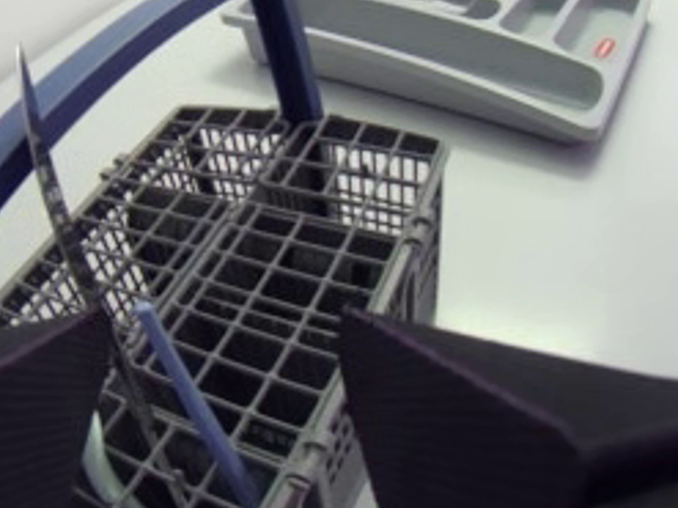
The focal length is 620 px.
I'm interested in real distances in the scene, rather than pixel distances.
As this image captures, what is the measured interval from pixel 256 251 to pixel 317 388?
67mm

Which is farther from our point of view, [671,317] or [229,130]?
[671,317]

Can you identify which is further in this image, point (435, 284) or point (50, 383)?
point (435, 284)

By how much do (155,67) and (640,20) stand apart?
497 millimetres

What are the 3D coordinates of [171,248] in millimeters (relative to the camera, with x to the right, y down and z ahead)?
(-67, -2, 244)

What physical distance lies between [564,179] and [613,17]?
0.884ft

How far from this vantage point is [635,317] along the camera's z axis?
0.338 m

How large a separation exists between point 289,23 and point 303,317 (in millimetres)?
125

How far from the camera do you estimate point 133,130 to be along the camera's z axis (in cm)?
52.6

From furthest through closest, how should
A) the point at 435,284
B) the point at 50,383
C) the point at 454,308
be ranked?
the point at 454,308 → the point at 435,284 → the point at 50,383

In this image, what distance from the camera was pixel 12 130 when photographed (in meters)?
0.139

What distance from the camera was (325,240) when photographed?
24.5 cm

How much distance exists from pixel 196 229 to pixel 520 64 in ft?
1.174

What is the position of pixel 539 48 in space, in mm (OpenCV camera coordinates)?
(171, -162, 476)

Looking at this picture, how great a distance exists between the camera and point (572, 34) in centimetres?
53.0

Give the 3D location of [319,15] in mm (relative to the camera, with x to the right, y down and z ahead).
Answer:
(-14, -234, 582)

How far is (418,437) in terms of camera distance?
0.266 ft

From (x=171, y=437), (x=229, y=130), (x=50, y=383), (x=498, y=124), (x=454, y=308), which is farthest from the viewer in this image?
(x=498, y=124)

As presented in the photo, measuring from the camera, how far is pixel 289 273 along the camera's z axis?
0.742 ft

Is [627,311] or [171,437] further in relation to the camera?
[627,311]

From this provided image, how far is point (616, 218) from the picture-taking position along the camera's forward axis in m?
0.394

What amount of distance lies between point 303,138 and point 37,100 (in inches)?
6.11

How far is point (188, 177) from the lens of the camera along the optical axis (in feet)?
0.902
